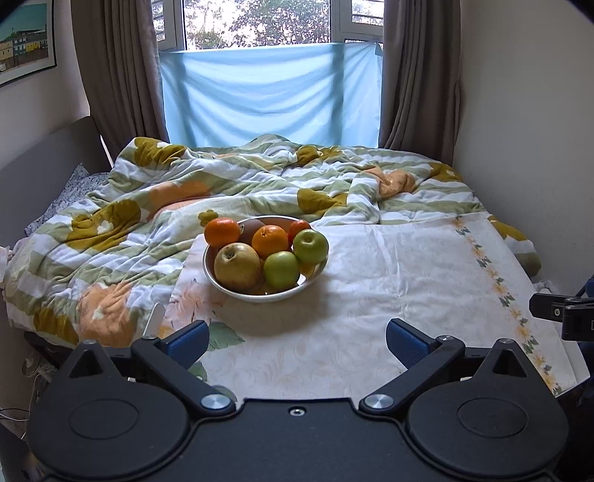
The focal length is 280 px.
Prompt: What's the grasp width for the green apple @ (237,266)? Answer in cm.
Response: 6.6

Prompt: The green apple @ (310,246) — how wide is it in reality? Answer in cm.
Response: 5.0

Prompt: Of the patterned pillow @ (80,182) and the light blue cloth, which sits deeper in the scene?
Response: light blue cloth

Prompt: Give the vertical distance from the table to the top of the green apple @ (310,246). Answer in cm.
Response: 7.1

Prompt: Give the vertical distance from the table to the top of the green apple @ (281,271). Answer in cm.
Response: 5.3

